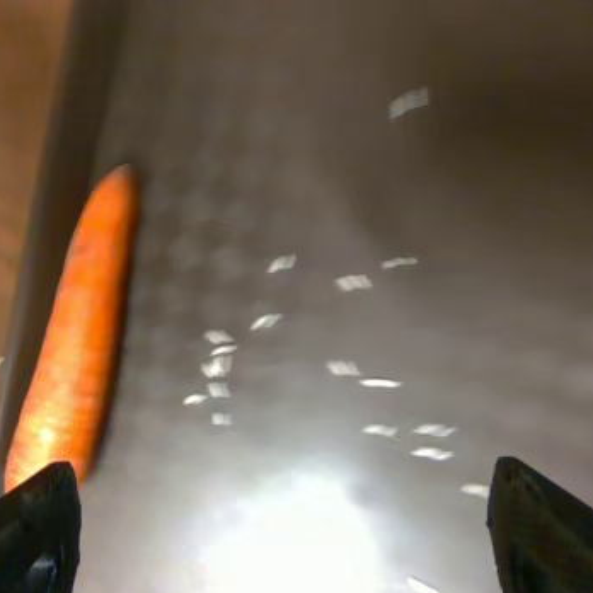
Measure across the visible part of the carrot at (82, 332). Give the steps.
Physical size ~ 2.5 cm
Endpoints: (48, 322), (115, 342)
Size in pixels = sqrt((115 - 48)**2 + (342 - 322)**2) = 70 px
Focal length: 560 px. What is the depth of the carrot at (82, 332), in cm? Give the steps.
Depth = focal length * physical size / size in pixels = 560 * 2.5 / 70 = 20.0 cm
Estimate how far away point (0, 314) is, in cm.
23.5
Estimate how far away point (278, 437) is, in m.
0.206
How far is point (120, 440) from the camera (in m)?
0.222
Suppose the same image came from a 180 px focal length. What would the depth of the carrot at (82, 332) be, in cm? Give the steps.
Depth = focal length * physical size / size in pixels = 180 * 2.5 / 70 = 6.4 cm
